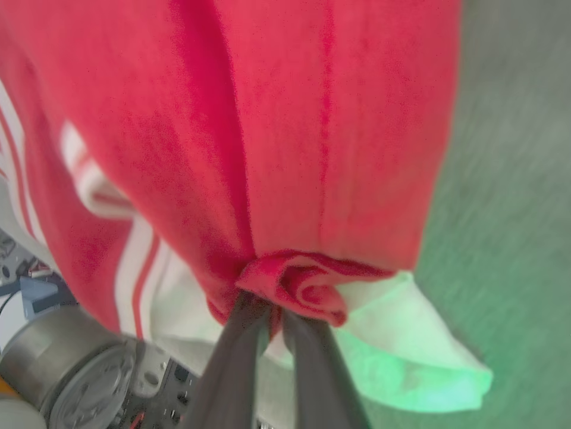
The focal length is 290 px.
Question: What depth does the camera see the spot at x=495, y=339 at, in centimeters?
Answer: 10.8 centimetres

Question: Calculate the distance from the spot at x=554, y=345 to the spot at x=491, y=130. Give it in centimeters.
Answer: 7.9 centimetres

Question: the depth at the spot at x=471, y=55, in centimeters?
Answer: 8.9 centimetres

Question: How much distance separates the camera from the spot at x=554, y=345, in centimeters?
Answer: 10.3 centimetres

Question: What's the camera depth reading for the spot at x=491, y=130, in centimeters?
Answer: 9.4 centimetres

